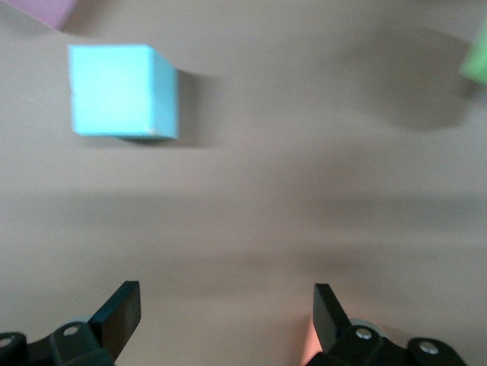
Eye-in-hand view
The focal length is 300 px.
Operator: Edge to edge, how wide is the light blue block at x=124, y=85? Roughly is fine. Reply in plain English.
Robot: Side to side, the width of the light blue block at x=124, y=85 is about 8 centimeters.
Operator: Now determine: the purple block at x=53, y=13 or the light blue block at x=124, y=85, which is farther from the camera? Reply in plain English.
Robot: Measured from the camera, the farther of the purple block at x=53, y=13 and the light blue block at x=124, y=85 is the purple block.
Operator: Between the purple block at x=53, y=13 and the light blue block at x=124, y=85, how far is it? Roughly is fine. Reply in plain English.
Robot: The 3D distance between the light blue block at x=124, y=85 and the purple block at x=53, y=13 comes to 12 centimeters.
